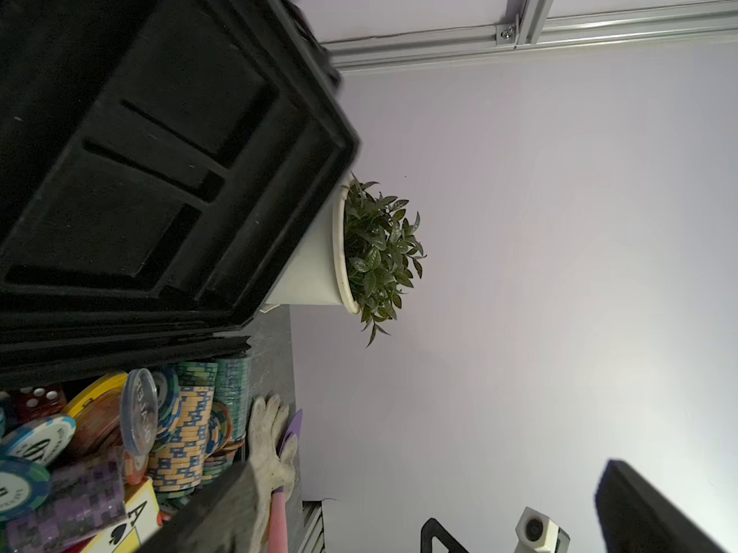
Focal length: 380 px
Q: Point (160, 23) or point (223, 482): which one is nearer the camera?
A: point (223, 482)
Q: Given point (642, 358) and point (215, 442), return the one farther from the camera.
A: point (642, 358)
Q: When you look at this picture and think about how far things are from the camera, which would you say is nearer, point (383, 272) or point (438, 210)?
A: point (383, 272)
